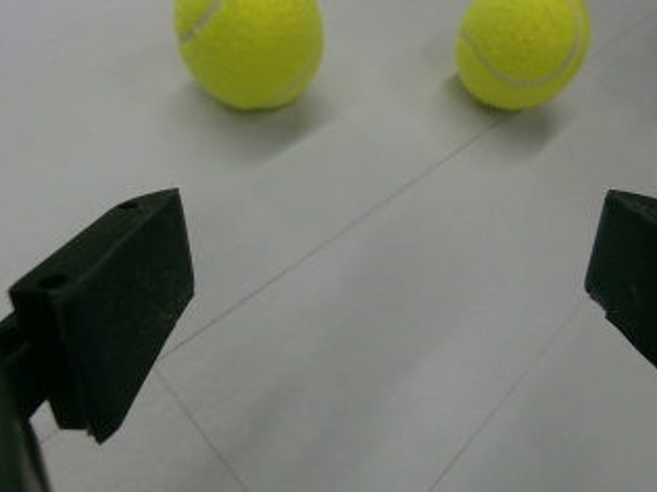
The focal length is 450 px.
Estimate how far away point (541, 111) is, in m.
0.265
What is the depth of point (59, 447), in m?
0.136
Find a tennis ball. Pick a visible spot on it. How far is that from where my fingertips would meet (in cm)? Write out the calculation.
Where the fingertips would meet: at (380, 230), depth ≈ 10.8 cm
Tennis ball: at (251, 40), depth ≈ 18.0 cm
Forward = object depth − fingertip depth = 18.0 − 10.8 = 7.2 cm
Right of the fingertips ≈ -4.8 cm
Down from the fingertips ≈ -7.9 cm
Total distance = √(forward² + right² + down²) = √(7.2² + (-4.8)² + (-7.9)²) = 11.7 cm
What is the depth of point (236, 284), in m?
0.174
